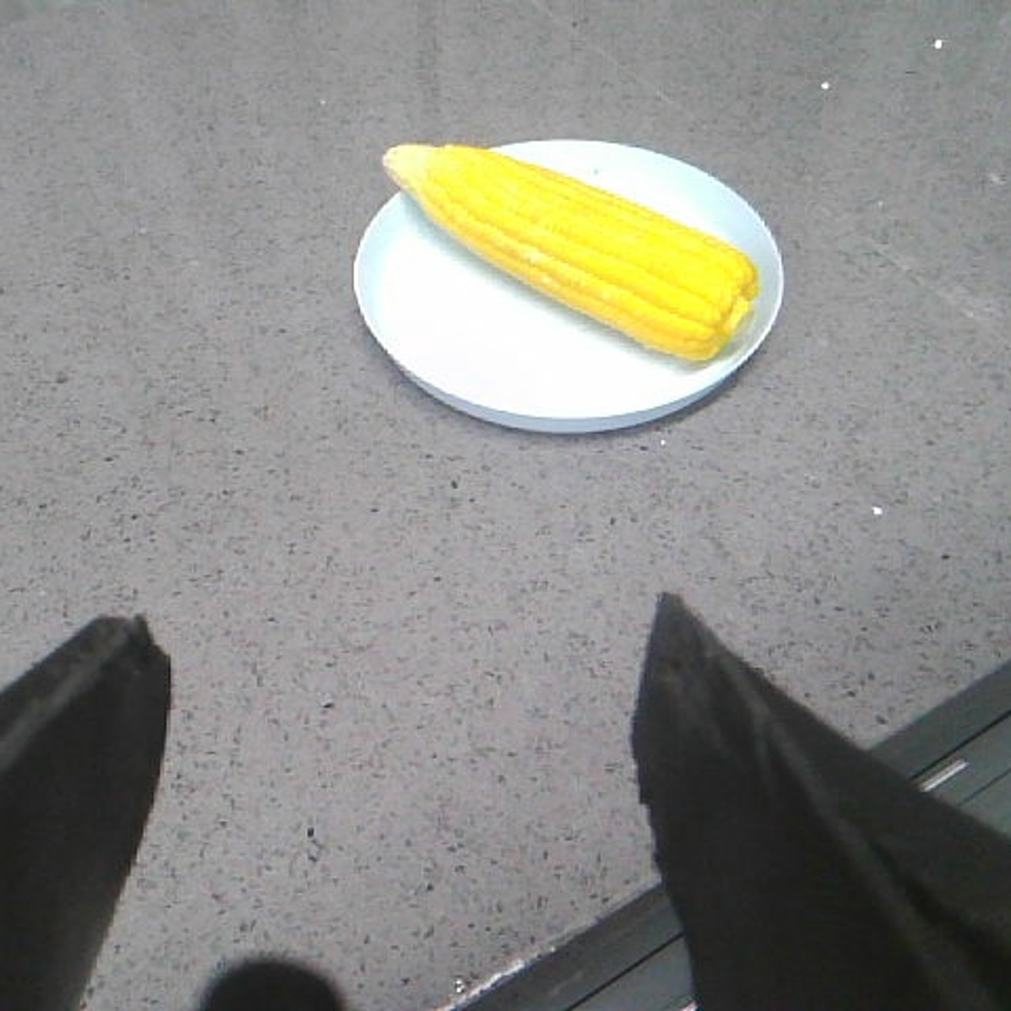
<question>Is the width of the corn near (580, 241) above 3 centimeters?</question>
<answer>yes</answer>
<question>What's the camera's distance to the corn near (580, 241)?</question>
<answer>42.4 centimeters</answer>
